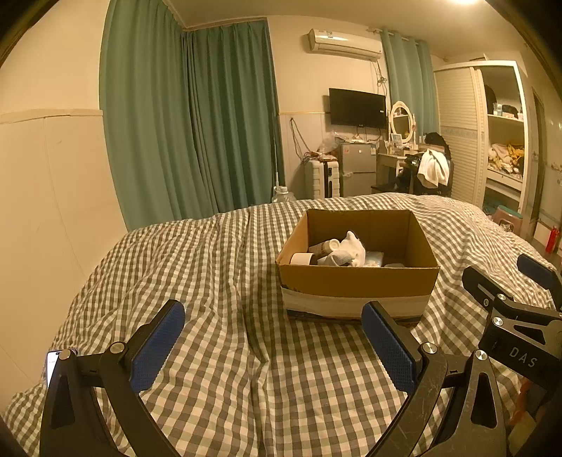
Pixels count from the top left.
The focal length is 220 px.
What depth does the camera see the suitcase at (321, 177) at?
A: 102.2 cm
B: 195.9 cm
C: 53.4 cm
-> B
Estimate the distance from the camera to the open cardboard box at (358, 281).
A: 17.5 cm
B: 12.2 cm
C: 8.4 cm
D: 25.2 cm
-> D
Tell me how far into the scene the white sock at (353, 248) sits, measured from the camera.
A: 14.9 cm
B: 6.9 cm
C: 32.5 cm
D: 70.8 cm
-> C
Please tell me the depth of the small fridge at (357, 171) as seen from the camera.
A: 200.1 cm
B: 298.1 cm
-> A
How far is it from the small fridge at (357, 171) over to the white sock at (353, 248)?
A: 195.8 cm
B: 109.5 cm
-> A
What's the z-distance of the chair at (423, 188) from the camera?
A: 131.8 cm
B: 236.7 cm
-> A
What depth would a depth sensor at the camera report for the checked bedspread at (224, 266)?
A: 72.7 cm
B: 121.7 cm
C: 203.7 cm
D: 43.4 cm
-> D
